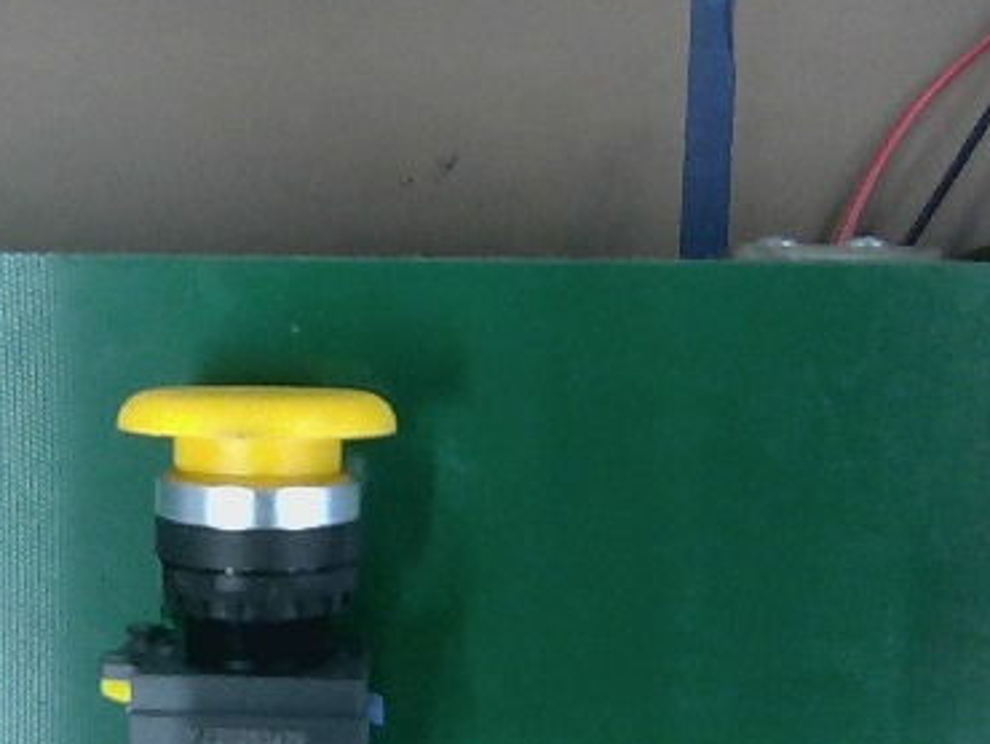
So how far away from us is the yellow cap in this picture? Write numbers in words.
eighteen centimetres
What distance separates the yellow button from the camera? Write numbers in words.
eighteen centimetres
